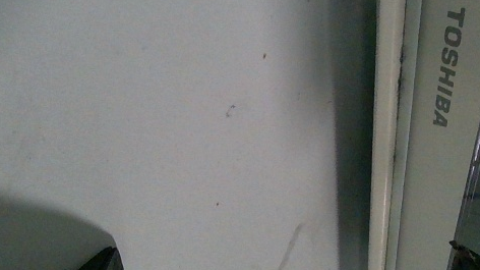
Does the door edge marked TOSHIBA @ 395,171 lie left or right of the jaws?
right
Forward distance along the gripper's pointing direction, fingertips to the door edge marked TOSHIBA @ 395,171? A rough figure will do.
7 cm
